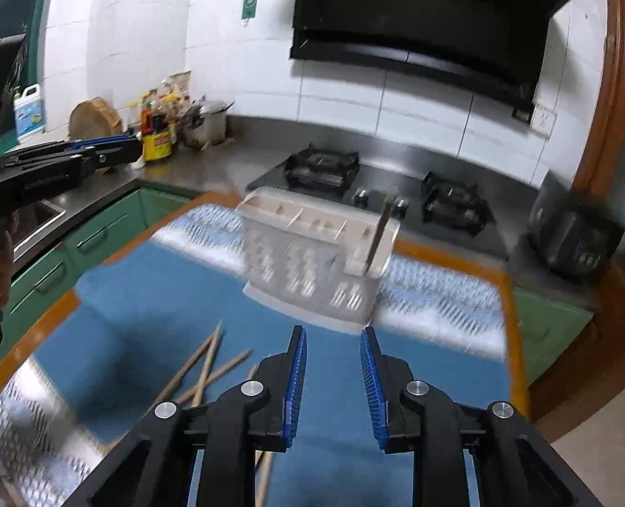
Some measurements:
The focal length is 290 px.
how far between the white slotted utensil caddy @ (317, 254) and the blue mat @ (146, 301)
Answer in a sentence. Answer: The real-world distance between the white slotted utensil caddy @ (317, 254) and the blue mat @ (146, 301) is approximately 282 millimetres.
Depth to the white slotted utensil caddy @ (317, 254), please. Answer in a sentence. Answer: In camera coordinates, the white slotted utensil caddy @ (317, 254) has a depth of 329 millimetres.
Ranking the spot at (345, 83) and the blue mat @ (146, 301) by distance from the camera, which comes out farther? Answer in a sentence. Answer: Of the pair the spot at (345, 83) and the blue mat @ (146, 301), the one farther out is the spot at (345, 83).
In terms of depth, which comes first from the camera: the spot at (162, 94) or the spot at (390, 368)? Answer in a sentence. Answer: In the depth comparison of the spot at (162, 94) and the spot at (390, 368), the closer one is the spot at (390, 368).
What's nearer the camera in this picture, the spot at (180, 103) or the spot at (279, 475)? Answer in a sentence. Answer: Comparing how far the spot at (180, 103) and the spot at (279, 475) are from the camera, the nearer is the spot at (279, 475).
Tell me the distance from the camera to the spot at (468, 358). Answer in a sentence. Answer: Relative to the camera, the spot at (468, 358) sits at a depth of 344 millimetres.
